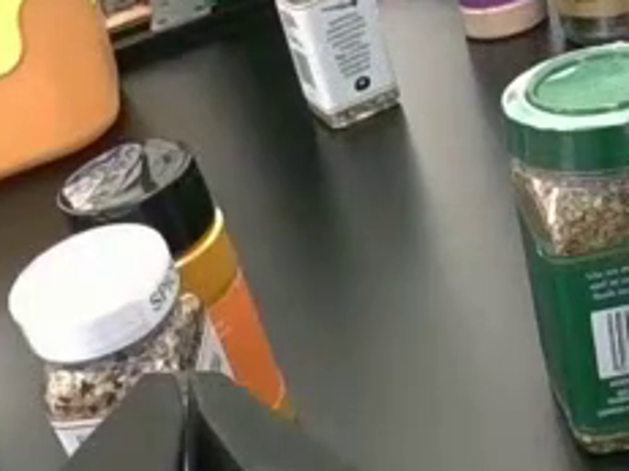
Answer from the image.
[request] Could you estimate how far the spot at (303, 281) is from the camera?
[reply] 393 mm
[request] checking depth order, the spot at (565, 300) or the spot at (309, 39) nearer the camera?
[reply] the spot at (565, 300)
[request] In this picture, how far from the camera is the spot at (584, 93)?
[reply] 234 mm
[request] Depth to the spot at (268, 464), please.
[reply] 79 mm
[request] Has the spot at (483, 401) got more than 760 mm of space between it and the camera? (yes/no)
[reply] no
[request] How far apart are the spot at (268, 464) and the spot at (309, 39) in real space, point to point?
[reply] 424 mm
